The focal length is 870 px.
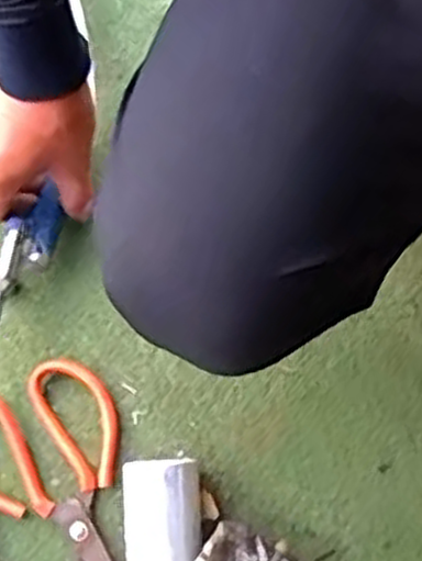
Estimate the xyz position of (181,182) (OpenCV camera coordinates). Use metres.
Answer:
(-0.013, -0.044, 0.390)

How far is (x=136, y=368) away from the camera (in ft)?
2.08

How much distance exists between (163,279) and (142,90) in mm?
105

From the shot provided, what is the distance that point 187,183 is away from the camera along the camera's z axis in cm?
38.9

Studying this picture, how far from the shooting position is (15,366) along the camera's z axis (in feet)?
2.12

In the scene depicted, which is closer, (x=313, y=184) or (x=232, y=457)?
(x=313, y=184)

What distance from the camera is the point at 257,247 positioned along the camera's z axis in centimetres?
38.9

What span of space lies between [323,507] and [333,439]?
48mm

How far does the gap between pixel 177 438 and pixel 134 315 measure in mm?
231

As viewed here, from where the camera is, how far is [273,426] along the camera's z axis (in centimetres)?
62.3

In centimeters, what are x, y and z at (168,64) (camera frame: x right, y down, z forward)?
(-2.1, -10.5, 42.5)

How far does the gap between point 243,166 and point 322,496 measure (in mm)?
309

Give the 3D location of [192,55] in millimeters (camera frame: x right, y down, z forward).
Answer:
(-8, -105, 408)

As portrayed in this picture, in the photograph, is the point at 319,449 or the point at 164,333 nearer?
the point at 164,333

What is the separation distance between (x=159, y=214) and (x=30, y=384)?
0.28m

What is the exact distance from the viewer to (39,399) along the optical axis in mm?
623

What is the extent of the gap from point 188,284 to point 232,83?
0.303ft

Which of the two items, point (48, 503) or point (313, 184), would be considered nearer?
point (313, 184)

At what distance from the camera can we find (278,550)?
0.57m

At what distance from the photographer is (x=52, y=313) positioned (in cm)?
65.8

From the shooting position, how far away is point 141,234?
1.330 feet
